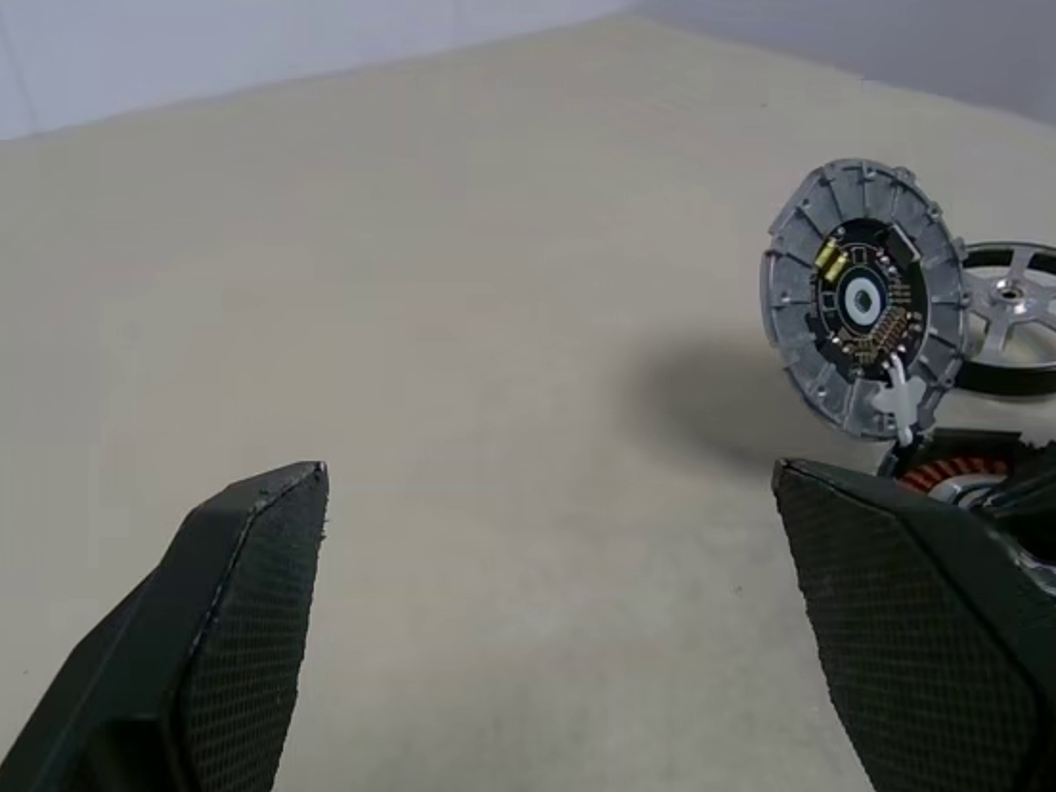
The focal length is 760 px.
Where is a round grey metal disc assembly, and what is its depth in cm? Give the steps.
Location: (863, 299)
Edges: (854, 435), (874, 164)
Size in the image = sqrt((874 - 854)**2 + (435 - 164)**2) = 272 px
Actual size ~ 8.3 cm
Depth = focal length * actual size / size in the image = 760 * 8.3 / 272 = 23.2 cm
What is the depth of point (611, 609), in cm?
22.4
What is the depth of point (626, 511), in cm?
25.1
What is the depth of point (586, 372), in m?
0.303
